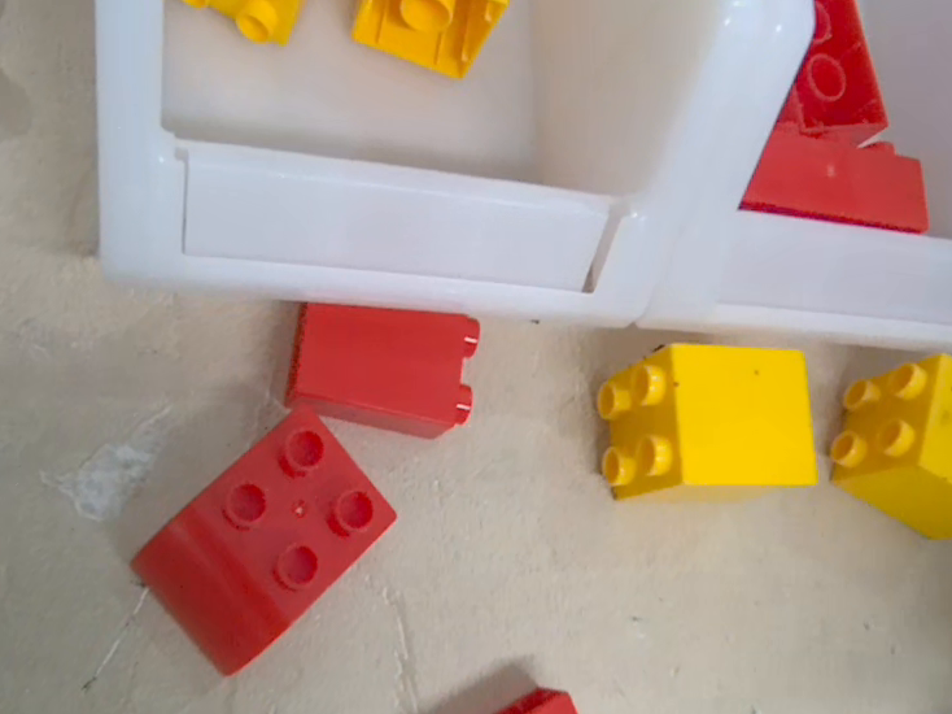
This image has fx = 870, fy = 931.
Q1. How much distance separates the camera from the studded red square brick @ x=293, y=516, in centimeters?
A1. 18.2 centimeters

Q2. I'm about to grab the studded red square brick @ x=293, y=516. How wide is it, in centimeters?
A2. 3.1 centimeters

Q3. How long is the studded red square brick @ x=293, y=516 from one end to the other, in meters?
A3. 0.048 meters

